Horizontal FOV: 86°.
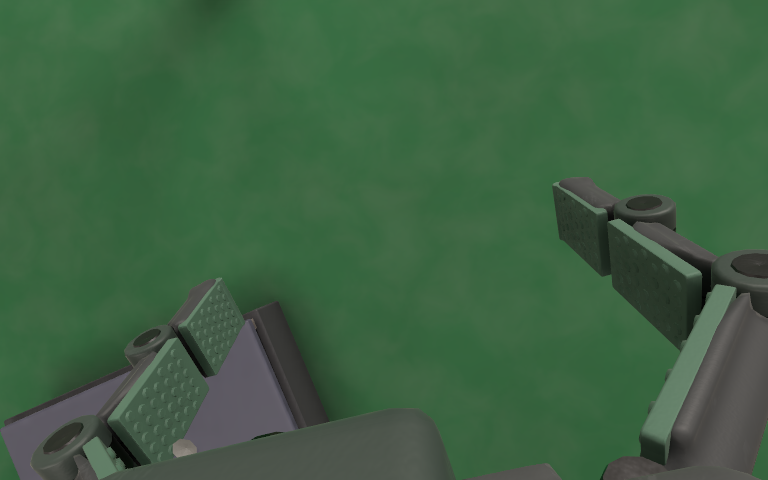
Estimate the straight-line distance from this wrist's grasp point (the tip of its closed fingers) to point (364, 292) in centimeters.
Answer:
21.3

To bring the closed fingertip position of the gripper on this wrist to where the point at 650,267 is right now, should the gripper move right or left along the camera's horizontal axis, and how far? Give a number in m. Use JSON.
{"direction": "right", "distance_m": 0.066}

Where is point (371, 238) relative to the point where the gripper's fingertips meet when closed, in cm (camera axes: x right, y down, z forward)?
(-1.3, -0.9, 20.7)

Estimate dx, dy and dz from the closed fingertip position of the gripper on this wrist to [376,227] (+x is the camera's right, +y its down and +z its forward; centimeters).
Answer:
(-0.8, -1.9, 20.6)

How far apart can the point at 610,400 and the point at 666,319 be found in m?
0.302

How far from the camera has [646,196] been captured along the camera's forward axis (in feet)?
0.414

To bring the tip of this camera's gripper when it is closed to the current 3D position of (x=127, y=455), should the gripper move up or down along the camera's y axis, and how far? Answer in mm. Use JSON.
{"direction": "down", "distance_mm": 53}

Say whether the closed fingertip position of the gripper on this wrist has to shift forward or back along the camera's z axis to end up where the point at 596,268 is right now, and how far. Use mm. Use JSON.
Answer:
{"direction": "back", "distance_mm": 33}

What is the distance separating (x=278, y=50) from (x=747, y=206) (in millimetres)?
429

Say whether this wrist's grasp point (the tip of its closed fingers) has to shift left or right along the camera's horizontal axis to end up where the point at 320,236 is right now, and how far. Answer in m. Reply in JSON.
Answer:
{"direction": "left", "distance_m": 0.061}

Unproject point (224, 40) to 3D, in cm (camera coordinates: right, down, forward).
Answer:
(-15.2, -19.0, 39.4)

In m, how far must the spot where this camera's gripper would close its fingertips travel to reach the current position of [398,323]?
0.216

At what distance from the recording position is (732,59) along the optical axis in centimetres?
34.3

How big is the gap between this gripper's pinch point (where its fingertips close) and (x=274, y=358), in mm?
211

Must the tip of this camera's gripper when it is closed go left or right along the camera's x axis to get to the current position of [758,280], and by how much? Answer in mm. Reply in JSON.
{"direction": "right", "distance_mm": 74}

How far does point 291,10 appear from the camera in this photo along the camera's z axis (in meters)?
0.387

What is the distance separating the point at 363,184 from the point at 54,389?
1.230 feet

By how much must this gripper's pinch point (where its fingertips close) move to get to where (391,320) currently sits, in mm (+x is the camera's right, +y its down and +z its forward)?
(5, 66, 205)

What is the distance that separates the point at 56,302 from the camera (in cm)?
41.7

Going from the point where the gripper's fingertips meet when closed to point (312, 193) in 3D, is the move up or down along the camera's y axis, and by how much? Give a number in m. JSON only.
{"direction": "up", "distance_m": 0.050}
